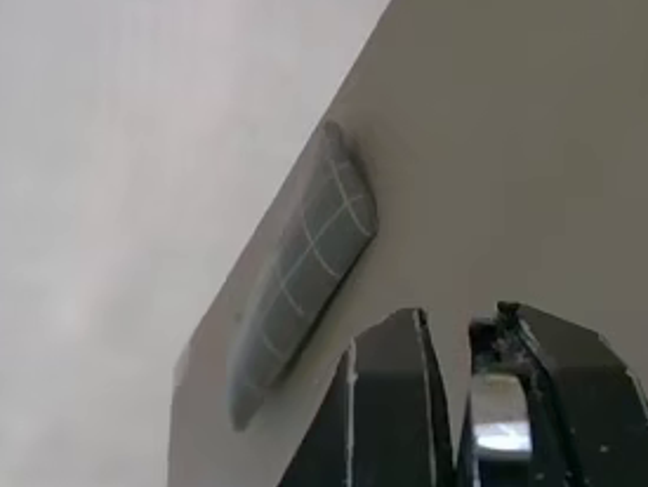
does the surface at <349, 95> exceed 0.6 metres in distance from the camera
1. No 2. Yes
2
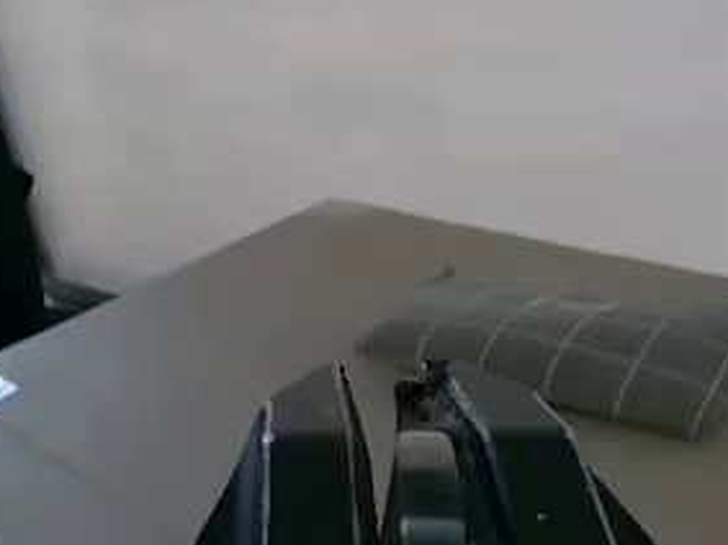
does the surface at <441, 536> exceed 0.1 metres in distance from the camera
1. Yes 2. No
2
